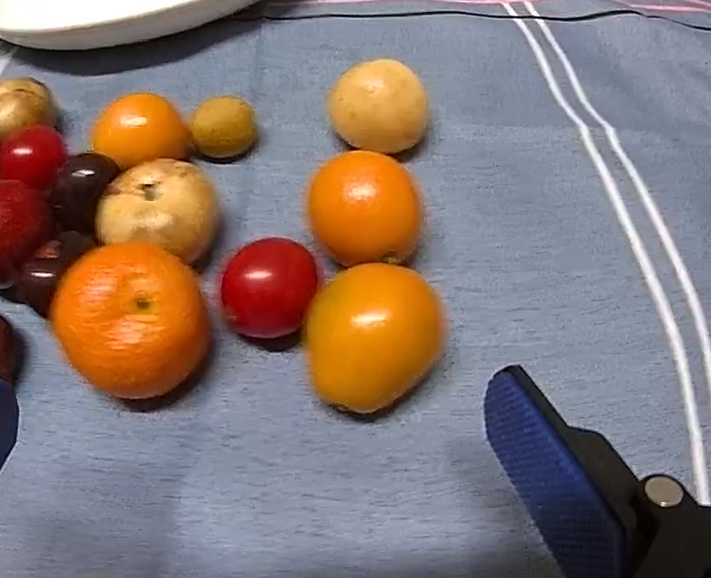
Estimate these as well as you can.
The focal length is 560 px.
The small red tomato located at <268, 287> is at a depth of 6.2 inches.
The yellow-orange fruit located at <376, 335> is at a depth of 5.5 inches.
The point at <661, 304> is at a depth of 6.9 inches.
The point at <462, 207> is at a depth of 8.0 inches.
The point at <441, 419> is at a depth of 6.2 inches.
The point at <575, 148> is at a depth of 8.7 inches.
